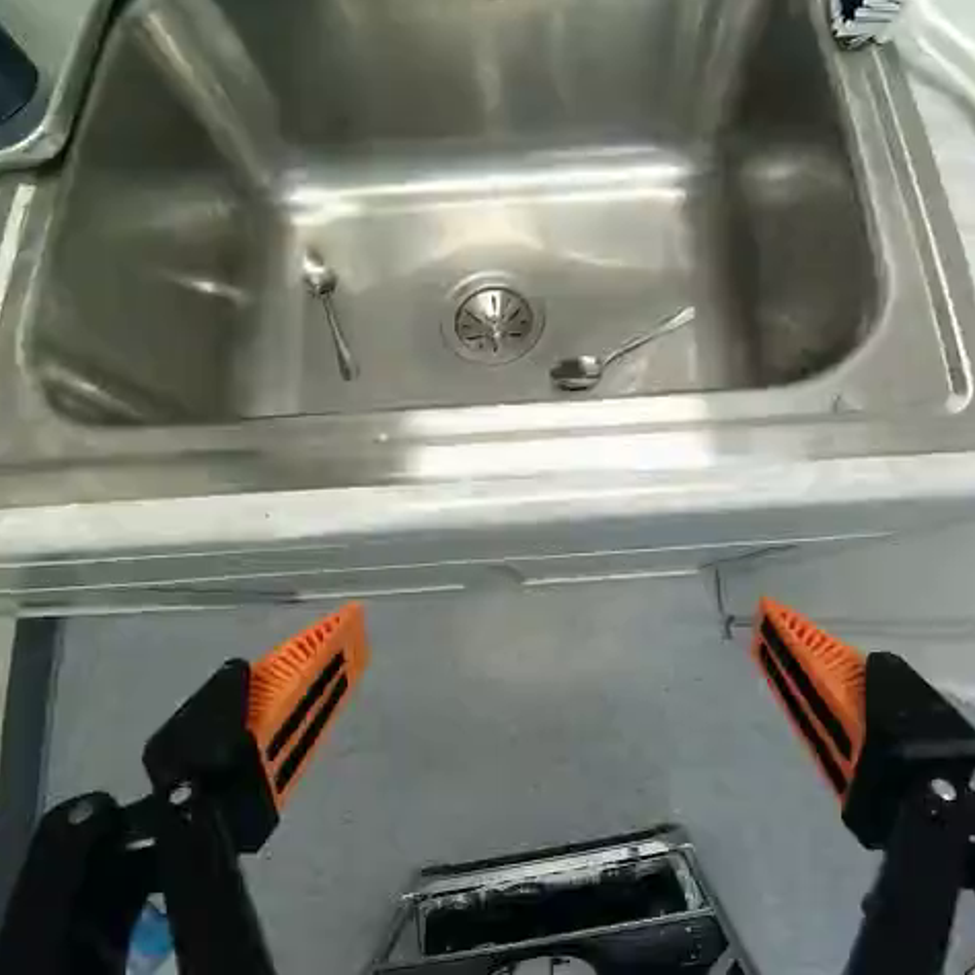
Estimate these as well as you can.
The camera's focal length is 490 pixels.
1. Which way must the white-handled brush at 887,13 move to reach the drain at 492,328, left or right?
Left.
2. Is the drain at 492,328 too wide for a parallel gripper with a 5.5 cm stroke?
Yes.
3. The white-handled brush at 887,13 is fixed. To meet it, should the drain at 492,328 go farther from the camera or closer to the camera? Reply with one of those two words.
Closer.
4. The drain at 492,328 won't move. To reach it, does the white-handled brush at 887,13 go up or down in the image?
Down.
